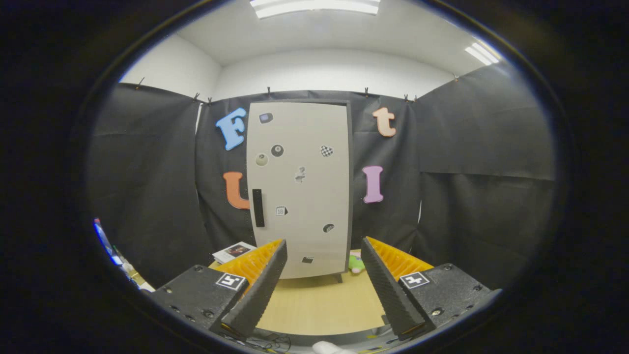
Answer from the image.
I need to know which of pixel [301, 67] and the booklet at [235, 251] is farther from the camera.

pixel [301, 67]

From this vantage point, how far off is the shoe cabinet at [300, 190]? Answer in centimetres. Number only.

55.3

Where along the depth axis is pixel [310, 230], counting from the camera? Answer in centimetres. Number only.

57.0

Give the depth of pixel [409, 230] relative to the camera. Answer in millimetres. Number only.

1136

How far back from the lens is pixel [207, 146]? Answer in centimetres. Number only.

101.2

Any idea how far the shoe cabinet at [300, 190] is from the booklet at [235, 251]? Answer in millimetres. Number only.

667

